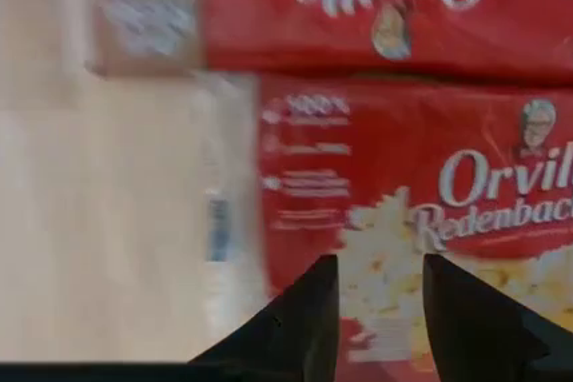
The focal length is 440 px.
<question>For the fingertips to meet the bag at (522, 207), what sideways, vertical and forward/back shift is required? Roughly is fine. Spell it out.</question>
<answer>Right forty-two millimetres, up eight millimetres, forward twenty-two millimetres</answer>
